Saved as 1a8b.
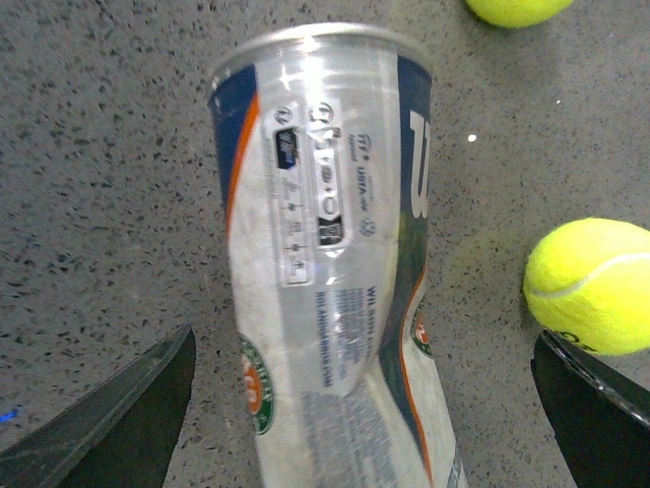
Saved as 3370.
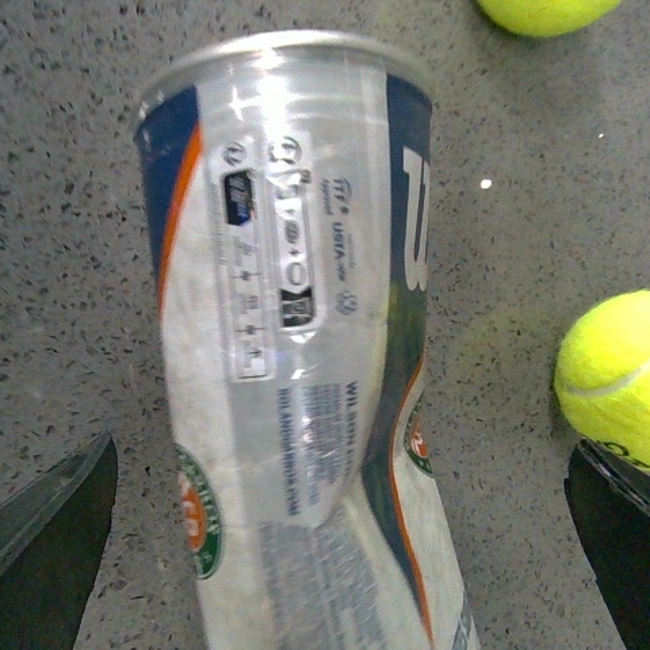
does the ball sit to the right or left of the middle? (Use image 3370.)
Right.
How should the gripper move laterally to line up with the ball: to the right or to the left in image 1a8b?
Right.
